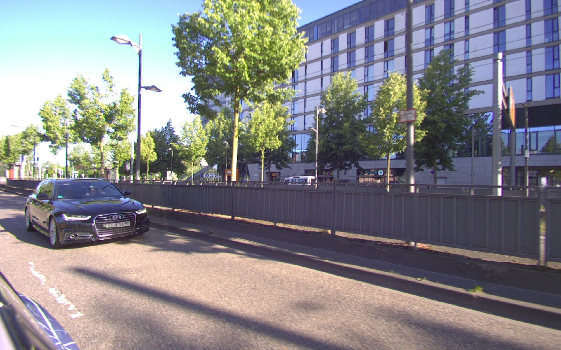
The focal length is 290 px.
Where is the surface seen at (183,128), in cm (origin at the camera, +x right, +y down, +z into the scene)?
(-940, -450, 2974)

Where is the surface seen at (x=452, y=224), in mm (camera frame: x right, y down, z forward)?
(2468, 692, 4086)

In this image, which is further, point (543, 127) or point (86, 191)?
point (543, 127)

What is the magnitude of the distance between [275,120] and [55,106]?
53.7 ft

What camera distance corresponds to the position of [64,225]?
656 cm

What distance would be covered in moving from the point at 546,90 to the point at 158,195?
39.5 m

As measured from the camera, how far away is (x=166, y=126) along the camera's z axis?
58962 mm

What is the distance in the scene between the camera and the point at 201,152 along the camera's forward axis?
3014 centimetres

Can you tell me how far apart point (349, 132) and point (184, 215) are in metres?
23.5

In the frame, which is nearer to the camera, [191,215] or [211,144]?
[191,215]

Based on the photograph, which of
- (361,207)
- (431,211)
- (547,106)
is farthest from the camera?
(547,106)

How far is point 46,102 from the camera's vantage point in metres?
20.7

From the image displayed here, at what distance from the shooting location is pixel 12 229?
840 cm

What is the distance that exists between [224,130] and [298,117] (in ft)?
50.4

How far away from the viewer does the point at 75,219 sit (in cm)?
666

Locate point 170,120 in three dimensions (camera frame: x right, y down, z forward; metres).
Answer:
(-21.64, -10.65, 59.77)

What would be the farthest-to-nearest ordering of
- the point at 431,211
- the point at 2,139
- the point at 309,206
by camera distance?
the point at 2,139, the point at 309,206, the point at 431,211

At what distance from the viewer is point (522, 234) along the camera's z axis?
3581 millimetres

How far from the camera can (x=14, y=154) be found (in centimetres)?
3407

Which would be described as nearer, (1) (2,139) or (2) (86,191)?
(2) (86,191)

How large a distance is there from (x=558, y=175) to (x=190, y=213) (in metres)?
40.3

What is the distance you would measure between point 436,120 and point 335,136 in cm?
1253

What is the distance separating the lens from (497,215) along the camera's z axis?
146 inches
